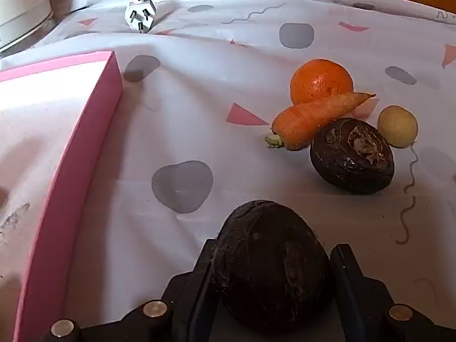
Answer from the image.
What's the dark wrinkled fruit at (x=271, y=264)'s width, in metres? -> ~0.039 metres
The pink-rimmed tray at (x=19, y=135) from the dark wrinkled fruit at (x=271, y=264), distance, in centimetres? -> ~18.3 centimetres
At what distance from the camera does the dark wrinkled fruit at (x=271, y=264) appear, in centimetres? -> ~9.7 centimetres
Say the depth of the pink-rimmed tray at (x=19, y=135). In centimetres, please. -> ~15.6 centimetres
